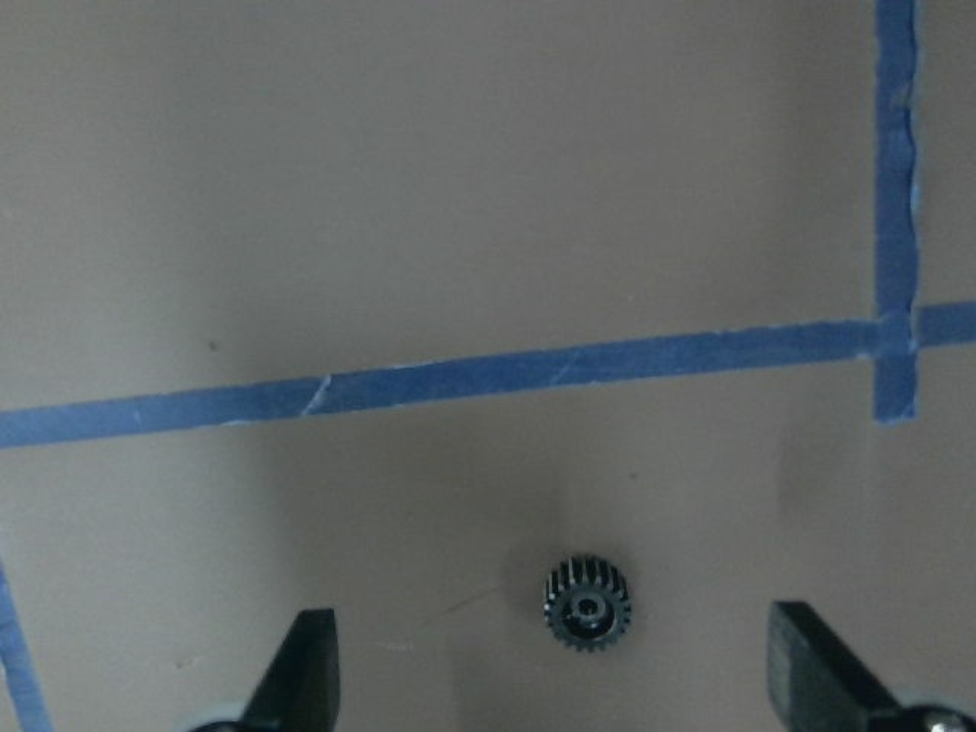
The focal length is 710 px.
Operator: Quick check: fingertips to the small black bearing gear, along the approach axis, how far?
Robot: 2.3 cm
Operator: How far should you strafe to line up with the small black bearing gear?
Robot: Right by 1.2 cm
